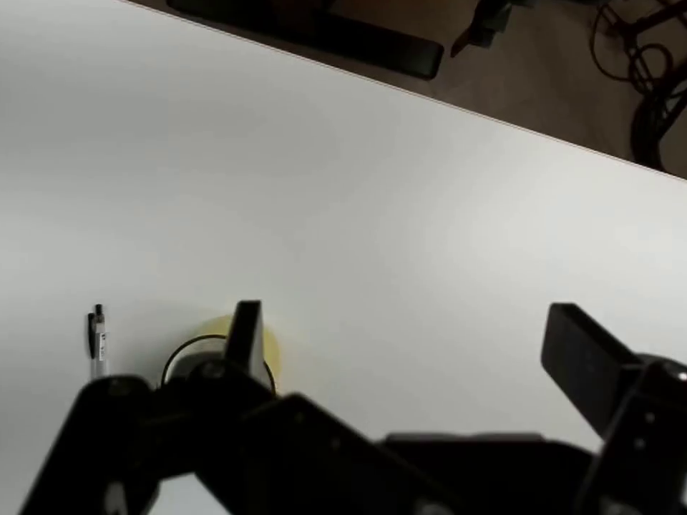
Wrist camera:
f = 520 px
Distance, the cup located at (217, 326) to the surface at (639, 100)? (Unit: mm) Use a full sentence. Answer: The 3D distance between the cup located at (217, 326) and the surface at (639, 100) comes to 1199 millimetres.
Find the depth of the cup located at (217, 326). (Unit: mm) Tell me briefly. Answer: The cup located at (217, 326) sits 505 millimetres from the camera.
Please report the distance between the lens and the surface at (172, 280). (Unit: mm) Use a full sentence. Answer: The surface at (172, 280) appears at a camera distance of 501 millimetres.
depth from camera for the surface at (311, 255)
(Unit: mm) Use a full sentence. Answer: Along the camera's viewing axis, the surface at (311, 255) is 497 millimetres out.
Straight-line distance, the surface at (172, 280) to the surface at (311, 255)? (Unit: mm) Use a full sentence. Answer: The segment joining the surface at (172, 280) and the surface at (311, 255) has a length of 138 millimetres.
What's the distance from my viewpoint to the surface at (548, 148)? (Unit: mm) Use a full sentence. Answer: The surface at (548, 148) lies at roughly 481 millimetres from the camera.
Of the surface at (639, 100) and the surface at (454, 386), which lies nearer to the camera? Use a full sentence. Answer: Of the surface at (639, 100) and the surface at (454, 386), the one in front from the camera's view is the surface at (454, 386).
